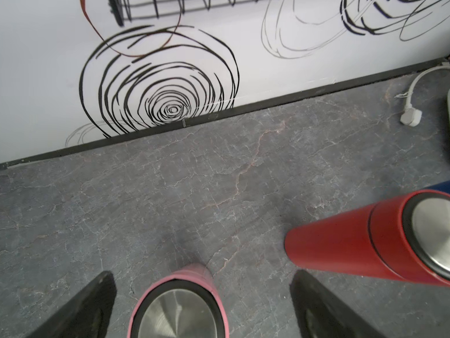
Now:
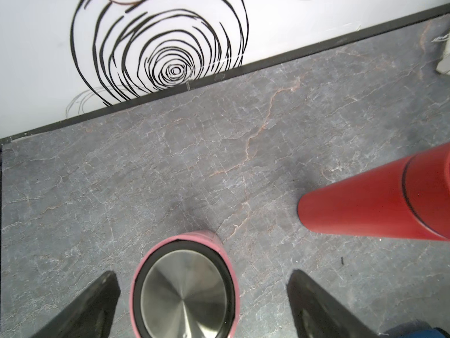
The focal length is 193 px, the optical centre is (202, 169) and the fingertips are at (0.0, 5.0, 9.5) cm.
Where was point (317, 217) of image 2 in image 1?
[303, 253]
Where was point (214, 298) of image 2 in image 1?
[206, 337]
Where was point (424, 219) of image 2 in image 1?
[387, 261]
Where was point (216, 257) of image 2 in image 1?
[209, 297]
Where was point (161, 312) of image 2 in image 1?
out of view
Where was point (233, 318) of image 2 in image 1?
out of view
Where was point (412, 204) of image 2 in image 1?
[376, 248]
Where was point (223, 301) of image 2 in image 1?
out of view
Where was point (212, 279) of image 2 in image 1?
[205, 318]
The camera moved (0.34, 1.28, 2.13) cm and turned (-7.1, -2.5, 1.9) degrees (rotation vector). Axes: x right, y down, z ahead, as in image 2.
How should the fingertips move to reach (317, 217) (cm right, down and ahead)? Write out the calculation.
Match in image 1: (303, 253)
Lens distortion: small
With the camera's turn undone = (303, 253) rotated by (7.1, 2.5, -1.9) degrees = (312, 224)
Shift in y = 224 - 217 = 7 px, too small to triangulate
Depth by eye ≈ 26.5 cm
Right of the camera ≈ 15.9 cm
Down from the camera ≈ 6.2 cm
Offset = (right, down, depth) - fingertips = (15.9, 6.2, 26.5) - (0.0, 5.0, 9.5) = (15.9, 1.2, 17.0) cm
Between the fingers? no
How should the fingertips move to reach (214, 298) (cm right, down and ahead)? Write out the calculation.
Match in image 1: (206, 337)
Lens distortion: small
With the camera's turn undone = (206, 337) rotated by (7.1, 2.5, -1.9) degrees = (218, 299)
Shift in x = 218 - 214 = 4 px, too small to triangulate
Depth by eye ≈ 10.7 cm
Right of the camera ≈ 0.7 cm
Down from the camera ≈ 6.7 cm
Offset = (right, down, depth) - fingertips = (0.7, 6.7, 10.7) - (0.0, 5.0, 9.5) = (0.7, 1.7, 1.2) cm
Between the fingers? no
